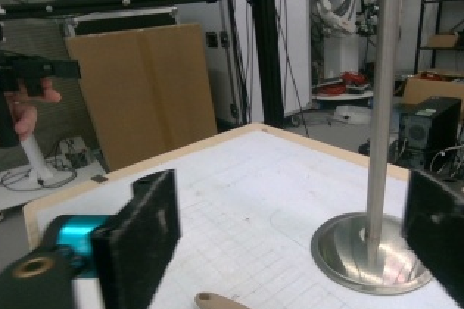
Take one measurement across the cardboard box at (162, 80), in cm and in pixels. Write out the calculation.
True size ≈ 73.3 cm
Edge pixels: (87, 105), (206, 66)
Apparent size = √((206 - 87)² + (105 - 66)²) = 125 px
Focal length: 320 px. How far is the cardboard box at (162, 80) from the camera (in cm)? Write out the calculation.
Distance = focal length × true size / apparent size = 320 × 73.3 / 125 = 187.6 cm
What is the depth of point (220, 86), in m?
2.409
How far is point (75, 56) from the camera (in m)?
1.685
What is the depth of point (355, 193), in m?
0.508
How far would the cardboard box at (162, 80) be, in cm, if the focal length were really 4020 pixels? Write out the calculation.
Distance = focal length × true size / apparent size = 4020 × 73.3 / 125 = 2357.3 cm
